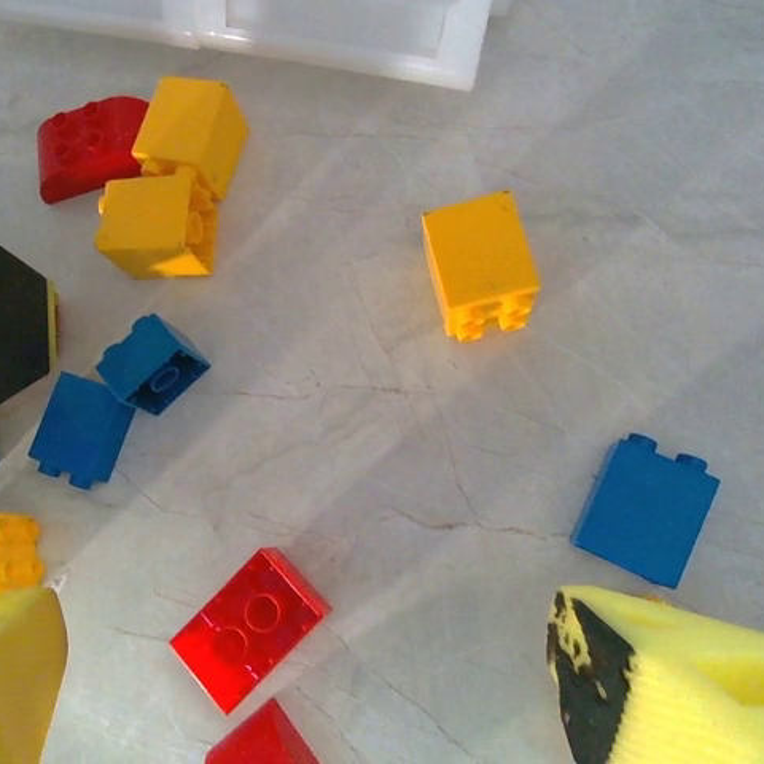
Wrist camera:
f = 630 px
**Which side should the yellow lego at (484,274) be moved toward, right or left in this photo, to come in line with the gripper?**
left

**Measured from the camera's view, what's the offset of the yellow lego at (484,274) from the small blue lego at (650,500) in left/right, up/down and forward/back? Measure in mm. Use signs: + is left and up and forward.**
[50, 75, 13]

